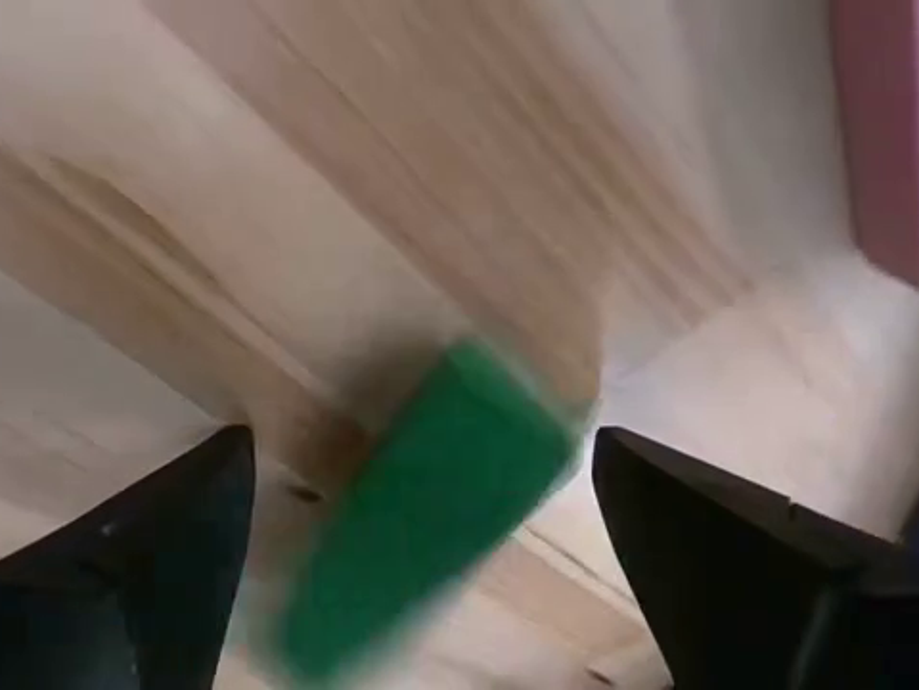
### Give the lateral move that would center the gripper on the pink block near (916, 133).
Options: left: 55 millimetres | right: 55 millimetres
right: 55 millimetres

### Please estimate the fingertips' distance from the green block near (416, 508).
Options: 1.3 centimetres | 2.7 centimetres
1.3 centimetres

